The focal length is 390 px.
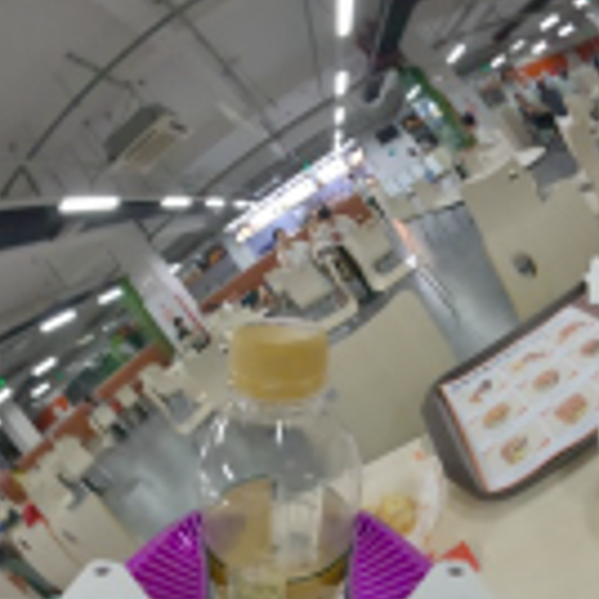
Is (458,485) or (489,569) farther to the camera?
(458,485)

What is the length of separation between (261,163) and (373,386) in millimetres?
7249

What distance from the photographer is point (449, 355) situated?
750mm

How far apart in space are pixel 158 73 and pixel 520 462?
478.6 centimetres

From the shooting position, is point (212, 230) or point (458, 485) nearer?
point (458, 485)

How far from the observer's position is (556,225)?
71.2 cm

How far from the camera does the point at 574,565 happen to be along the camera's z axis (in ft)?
0.664

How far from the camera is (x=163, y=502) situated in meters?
3.004

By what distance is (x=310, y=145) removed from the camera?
294.36 inches

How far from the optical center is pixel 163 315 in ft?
22.849

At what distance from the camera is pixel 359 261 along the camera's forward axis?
9.244ft

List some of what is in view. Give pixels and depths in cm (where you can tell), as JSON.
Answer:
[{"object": "tray", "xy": [578, 400], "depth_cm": 36.5}, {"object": "clear bottle", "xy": [274, 511]}, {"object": "ceiling", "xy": [96, 207]}]

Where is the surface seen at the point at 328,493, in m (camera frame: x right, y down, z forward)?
(0.008, 0.048, 0.088)

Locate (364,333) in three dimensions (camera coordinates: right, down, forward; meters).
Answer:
(0.131, 0.065, 0.779)

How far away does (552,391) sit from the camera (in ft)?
1.353

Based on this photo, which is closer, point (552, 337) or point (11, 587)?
point (552, 337)

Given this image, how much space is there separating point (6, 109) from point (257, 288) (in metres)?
5.213

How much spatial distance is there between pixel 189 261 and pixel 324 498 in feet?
25.945
